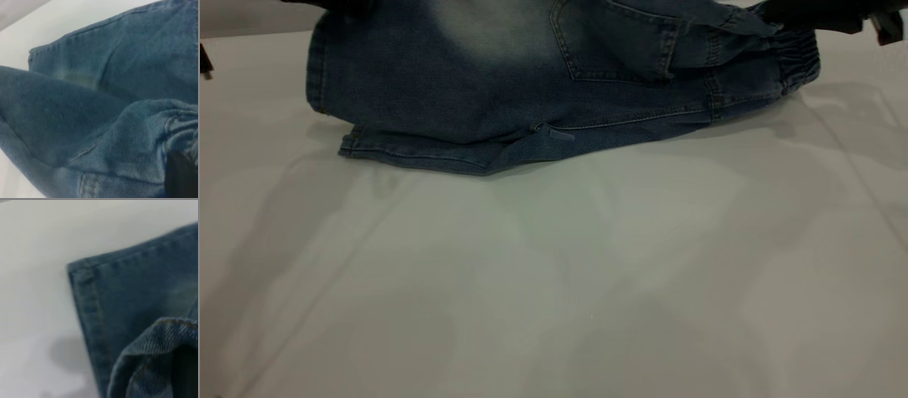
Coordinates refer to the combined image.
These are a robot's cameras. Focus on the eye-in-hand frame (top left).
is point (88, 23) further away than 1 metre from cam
no
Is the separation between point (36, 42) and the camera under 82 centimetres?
yes
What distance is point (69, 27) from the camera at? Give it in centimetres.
47.1 centimetres, roughly.
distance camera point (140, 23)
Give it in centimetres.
Looks like 34.7 centimetres.
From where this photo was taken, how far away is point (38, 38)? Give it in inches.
Roughly 22.2 inches.
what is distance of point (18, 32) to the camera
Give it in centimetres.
Estimated at 65.4 centimetres.
